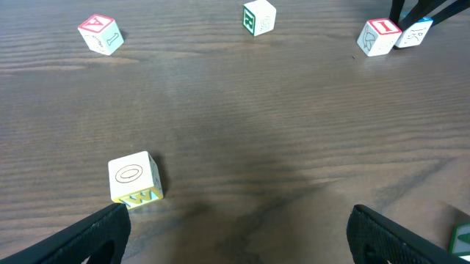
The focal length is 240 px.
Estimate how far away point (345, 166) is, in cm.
21.1
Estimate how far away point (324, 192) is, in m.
0.20
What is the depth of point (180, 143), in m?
0.22
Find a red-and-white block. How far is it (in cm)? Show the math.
Position in the image: (380, 33)
Opposite edges: (364, 27), (392, 47)
Span in pixels = sqrt((392 - 364)^2 + (47 - 27)^2) = 34 px
Actual span: about 4.1 cm
Depth = focal length * actual span / span in pixels = 240 * 4.1 / 34 = 28.9 cm
